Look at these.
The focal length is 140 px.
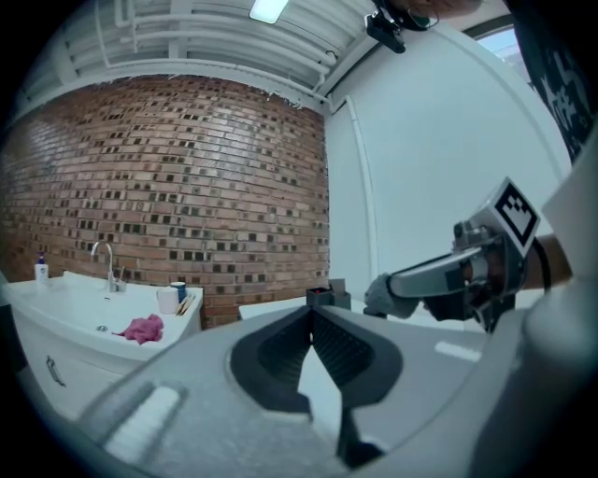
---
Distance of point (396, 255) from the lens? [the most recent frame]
24.2 in.

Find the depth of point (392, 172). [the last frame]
25.3 in.

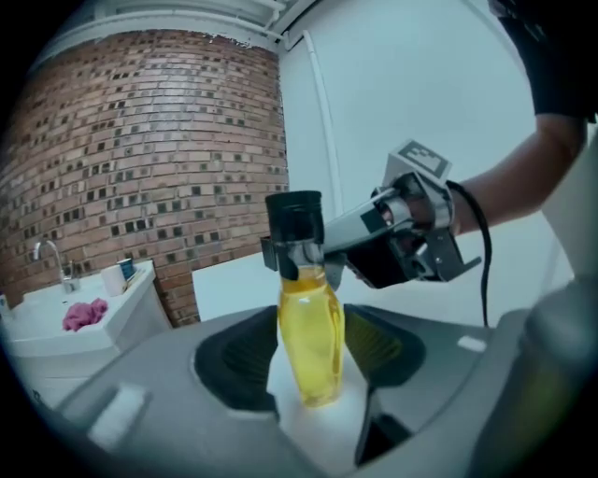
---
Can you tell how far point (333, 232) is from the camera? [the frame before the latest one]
40.6 in.

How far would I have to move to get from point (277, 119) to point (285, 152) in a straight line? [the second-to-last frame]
13.5 in.

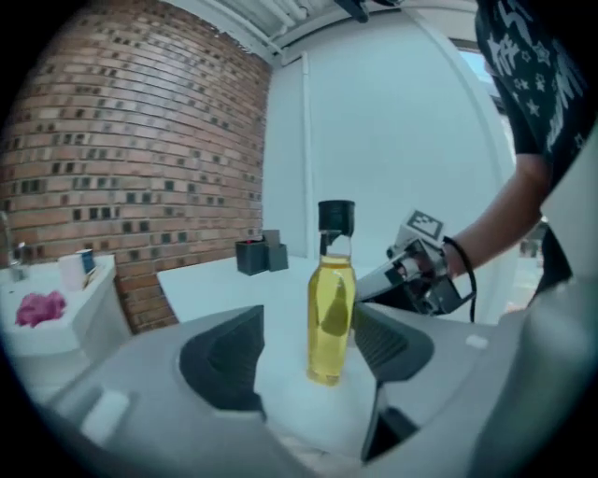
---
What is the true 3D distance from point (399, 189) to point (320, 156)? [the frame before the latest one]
26.7 in.

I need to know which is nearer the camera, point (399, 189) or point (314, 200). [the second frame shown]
Point (314, 200).

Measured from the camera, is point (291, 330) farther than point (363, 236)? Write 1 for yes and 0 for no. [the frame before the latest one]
0

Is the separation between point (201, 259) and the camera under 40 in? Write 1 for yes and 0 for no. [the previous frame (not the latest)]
1

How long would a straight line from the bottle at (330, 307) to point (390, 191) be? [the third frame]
23.6 in.

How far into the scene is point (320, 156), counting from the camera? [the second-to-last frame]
26.9 in.

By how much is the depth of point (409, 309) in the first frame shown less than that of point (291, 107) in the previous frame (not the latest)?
24.9 in.

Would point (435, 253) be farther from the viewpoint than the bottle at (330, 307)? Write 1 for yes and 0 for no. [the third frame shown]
1

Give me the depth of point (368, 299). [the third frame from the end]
6.1 in.

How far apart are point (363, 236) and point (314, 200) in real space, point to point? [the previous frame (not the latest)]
2.8 in.

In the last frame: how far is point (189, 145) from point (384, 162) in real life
36.3 in.

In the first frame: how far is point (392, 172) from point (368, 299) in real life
29.8 in.

